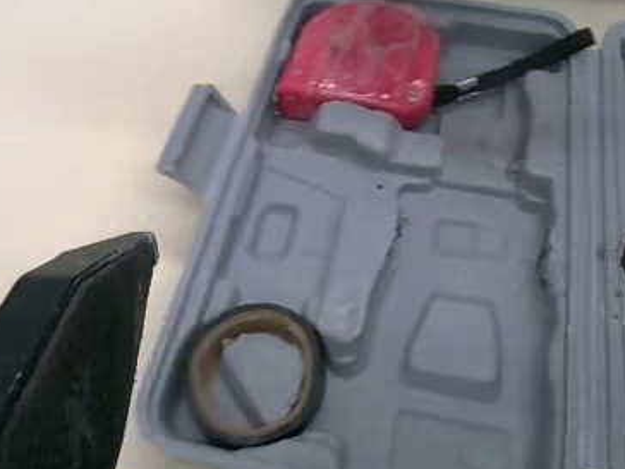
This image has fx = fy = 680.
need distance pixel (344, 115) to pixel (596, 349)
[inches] around 4.6 in
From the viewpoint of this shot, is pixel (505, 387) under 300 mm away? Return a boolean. true
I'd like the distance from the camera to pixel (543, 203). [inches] around 8.9 in
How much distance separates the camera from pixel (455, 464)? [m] around 0.183 m
